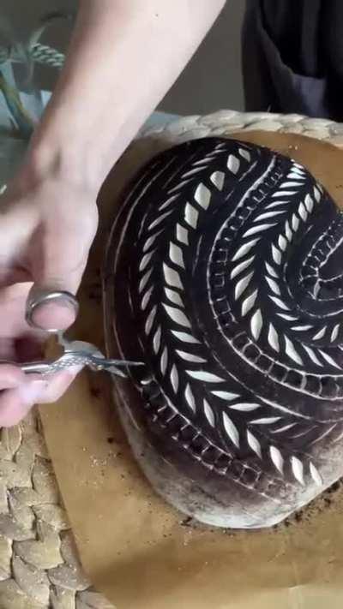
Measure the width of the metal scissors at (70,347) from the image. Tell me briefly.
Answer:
Close to 4.6 cm.
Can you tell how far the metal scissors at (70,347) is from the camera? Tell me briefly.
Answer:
79.6 cm.
